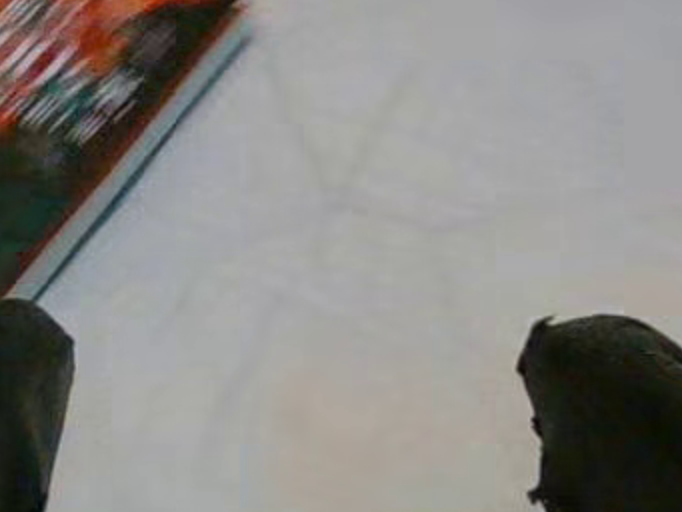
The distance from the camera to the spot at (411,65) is 30.5 cm.
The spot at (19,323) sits 8.9 cm from the camera.
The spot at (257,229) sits 25.8 cm from the camera.
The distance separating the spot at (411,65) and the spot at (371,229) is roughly 7.9 cm.
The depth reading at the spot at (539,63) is 30.9 cm.
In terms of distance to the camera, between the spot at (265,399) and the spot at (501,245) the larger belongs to the spot at (501,245).
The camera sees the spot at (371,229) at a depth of 26.0 cm.
